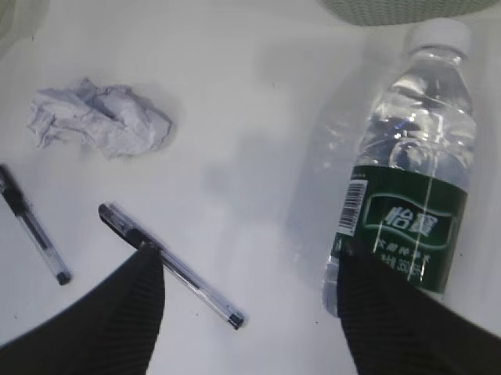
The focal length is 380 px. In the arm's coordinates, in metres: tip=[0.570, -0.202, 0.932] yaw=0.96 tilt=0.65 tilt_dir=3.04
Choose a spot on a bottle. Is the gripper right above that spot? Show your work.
Bottle: at (405, 198)
Spot straight below the gripper: (322, 237)
Error right in the image ≈ 0.051 m
Error up in the image ≈ 0.021 m
Image right, in the arm's axes = (cos(yaw), sin(yaw)) = (cos(0.96), sin(0.96)) = (0.574, 0.819)
Image up, in the arm's axes = (-sin(yaw), cos(yaw)) = (-0.819, 0.574)
Move = error right × image right + error up × image up = 0.051 × (0.574, 0.819) + 0.021 × (-0.819, 0.574) = (0.012, 0.054) m
Target = tip + move = (0.570, -0.202) + (0.012, 0.054) = (0.582, -0.148) m
Distance to move = √(0.012² + 0.054²) = 0.055 m
Lined up (within 0.02 m)? 0.055 ≥ 0.02, so no
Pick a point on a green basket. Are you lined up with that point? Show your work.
Green basket: at (380, 16)
Spot straight below the gripper: (322, 237)
Error right in the image ≈ 0.044 m
Error up in the image ≈ 0.148 m
Image right, in the arm's axes = (cos(yaw), sin(yaw)) = (cos(0.96), sin(0.96)) = (0.574, 0.819)
Image up, in the arm's axes = (-sin(yaw), cos(yaw)) = (-0.819, 0.574)
Move = error right × image right + error up × image up = 0.044 × (0.574, 0.819) + 0.148 × (-0.819, 0.574) = (-0.096, 0.121) m
Target = tip + move = (0.570, -0.202) + (-0.096, 0.121) = (0.474, -0.081) m
Distance to move = √((-0.096)² + 0.121²) = 0.154 m
Lined up (within 0.02 m)? 0.154 ≥ 0.02, so no
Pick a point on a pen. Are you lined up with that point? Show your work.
Pen: at (112, 216)
Spot straight below the gripper: (322, 237)
Error right in the image ≈ -0.170 m
Error up in the image ≈ 0.016 m
Image right, in the arm's axes = (cos(yaw), sin(yaw)) = (cos(0.96), sin(0.96)) = (0.574, 0.819)
Image up, in the arm's axes = (-sin(yaw), cos(yaw)) = (-0.819, 0.574)
Move = error right × image right + error up × image up = -0.170 × (0.574, 0.819) + 0.016 × (-0.819, 0.574) = (-0.111, -0.130) m
Target = tip + move = (0.570, -0.202) + (-0.111, -0.130) = (0.459, -0.332) m
Distance to move = √((-0.111)² + (-0.130)²) = 0.171 m
Lined up (within 0.02 m)? 0.171 ≥ 0.02, so no
